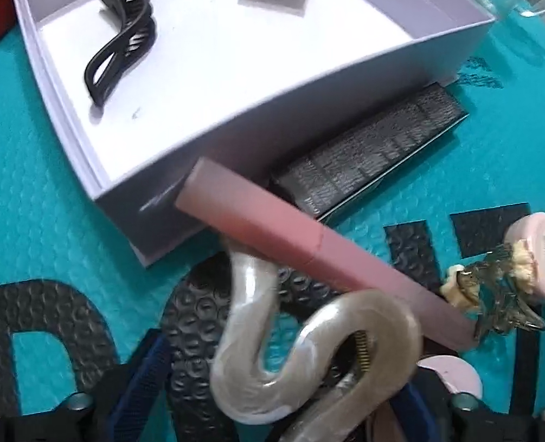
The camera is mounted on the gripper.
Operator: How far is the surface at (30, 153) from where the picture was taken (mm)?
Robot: I'd say 137 mm.
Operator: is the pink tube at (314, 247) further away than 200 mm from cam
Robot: no
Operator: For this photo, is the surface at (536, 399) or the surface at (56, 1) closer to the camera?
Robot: The surface at (536, 399) is closer.
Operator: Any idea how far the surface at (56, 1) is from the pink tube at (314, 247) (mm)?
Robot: Looks like 256 mm.
